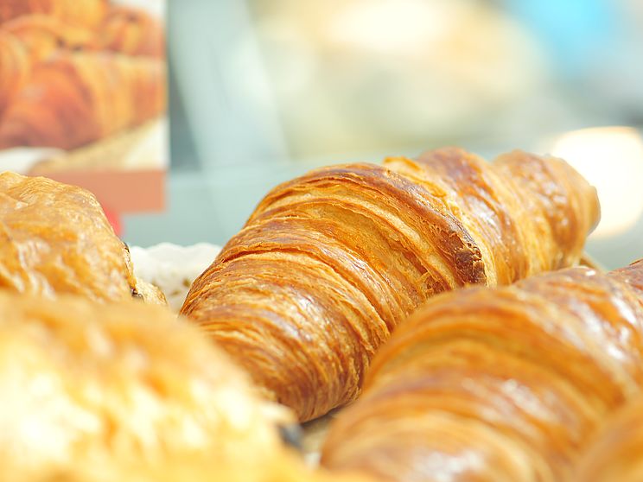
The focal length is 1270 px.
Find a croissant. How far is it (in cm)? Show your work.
Pixel: (378, 259)
Edges: (208, 332), (578, 176)
Span in the image = sqrt((578 - 208)^2 + (332 - 176)^2) = 402 px
Real span ≈ 12.0 cm
Distance from the camera = focal length * real span / span in the image = 1270 * 12.0 / 402 = 37.9 cm
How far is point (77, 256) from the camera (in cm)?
34.7
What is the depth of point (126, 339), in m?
0.292
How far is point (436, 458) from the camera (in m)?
0.302
